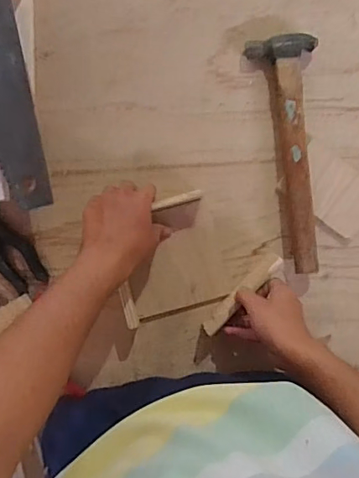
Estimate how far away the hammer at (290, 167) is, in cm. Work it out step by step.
Edge pixels: (292, 33), (296, 274)
True size across the line of sight ≈ 31.1 cm
Size in the image = sqrt((296 - 292)^2 + (274 - 33)^2) = 241 px
Focal length ≈ 480 px
Distance from the camera = focal length * true size / size in the image = 480 * 31.1 / 241 = 61.9 cm
